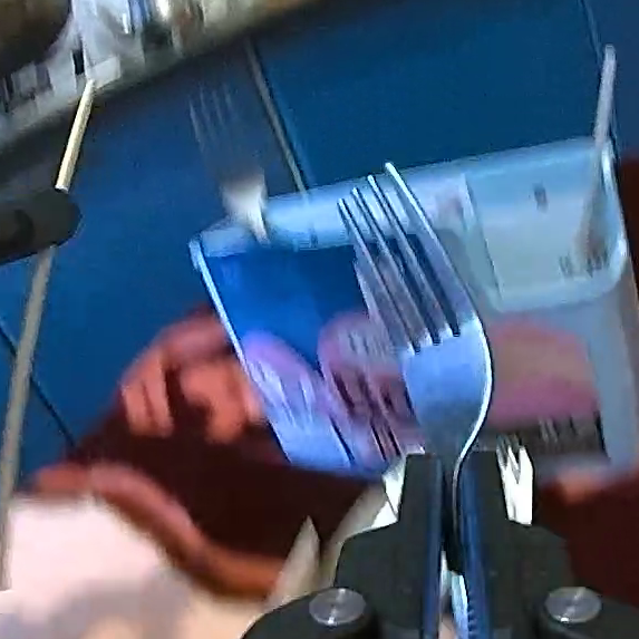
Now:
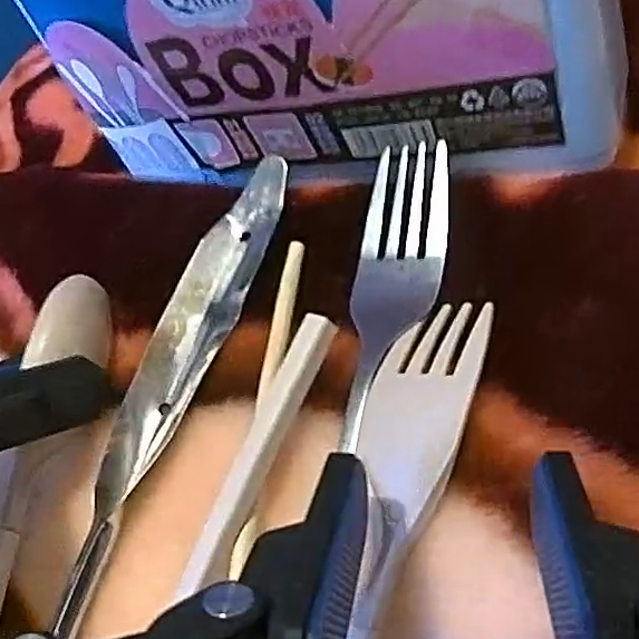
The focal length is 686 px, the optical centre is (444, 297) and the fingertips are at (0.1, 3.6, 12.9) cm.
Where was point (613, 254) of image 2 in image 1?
[634, 530]
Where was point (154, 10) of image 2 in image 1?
[340, 349]
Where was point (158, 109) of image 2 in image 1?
[327, 413]
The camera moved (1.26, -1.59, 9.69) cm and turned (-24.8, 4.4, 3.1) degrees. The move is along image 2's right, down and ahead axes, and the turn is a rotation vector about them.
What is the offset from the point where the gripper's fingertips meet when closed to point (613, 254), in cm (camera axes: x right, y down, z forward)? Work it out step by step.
In image 1: (634, 530)
Lens distortion: too large to triangulate
Estimated depth ≈ 16.0 cm
Right of the camera ≈ 4.1 cm
Down from the camera ≈ -1.0 cm
From the fingertips = (right, down, depth) - fingertips = (4.1, -1.0, 16.0) - (0.1, 3.6, 12.9) = (4.0, -4.6, 3.1) cm
Between the fingers? no
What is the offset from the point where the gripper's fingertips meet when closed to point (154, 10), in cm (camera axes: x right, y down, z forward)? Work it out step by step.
In image 1: (340, 349)
Lens distortion: too large to triangulate
Estimated depth ≈ 16.0 cm
Right of the camera ≈ -7.8 cm
Down from the camera ≈ -7.7 cm
From the fingertips = (right, down, depth) - fingertips = (-7.8, -7.7, 16.0) - (0.1, 3.6, 12.9) = (-7.9, -11.3, 3.1) cm
Between the fingers? no
